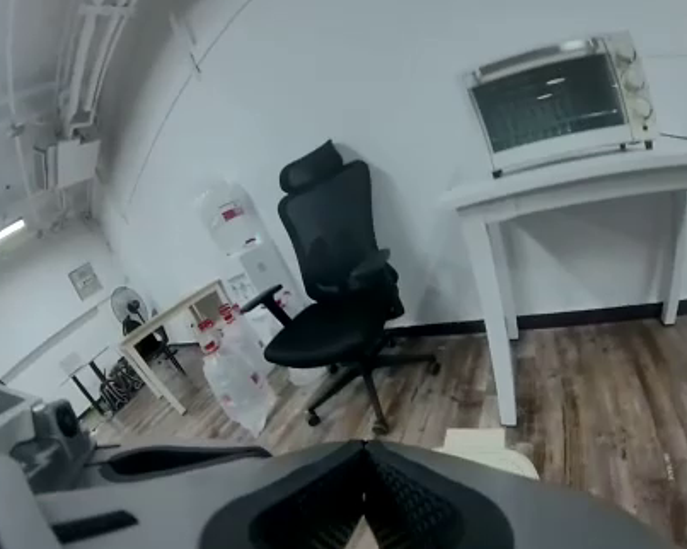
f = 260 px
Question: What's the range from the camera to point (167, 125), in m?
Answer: about 1.72 meters

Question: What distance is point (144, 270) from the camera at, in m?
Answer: about 3.41 meters

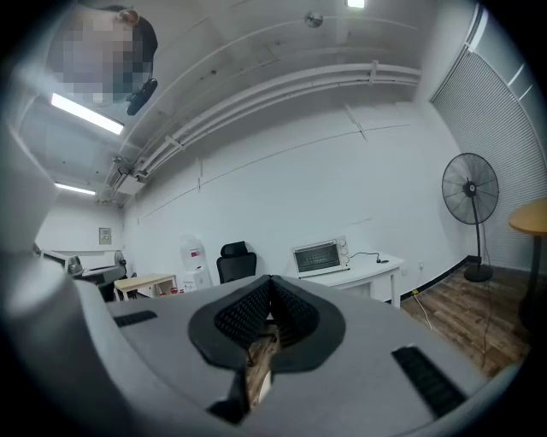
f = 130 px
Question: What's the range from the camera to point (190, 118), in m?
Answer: about 1.69 meters

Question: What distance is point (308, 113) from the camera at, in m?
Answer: about 1.50 meters

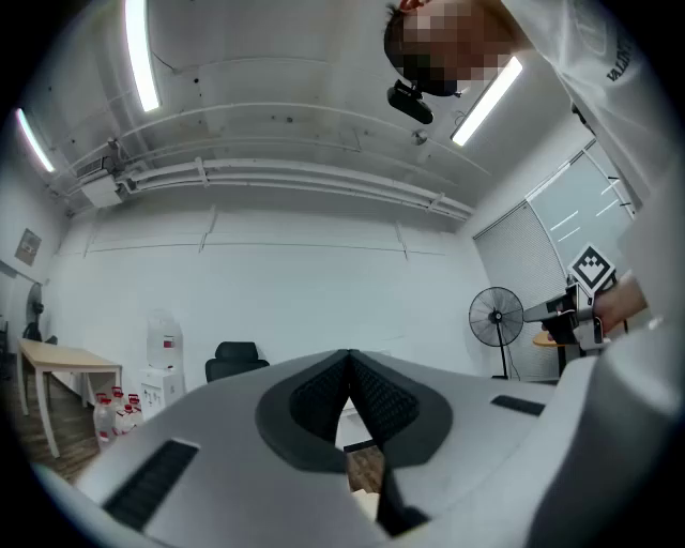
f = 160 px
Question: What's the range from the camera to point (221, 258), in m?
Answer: about 1.40 meters

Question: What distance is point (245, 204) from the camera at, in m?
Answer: about 1.73 meters

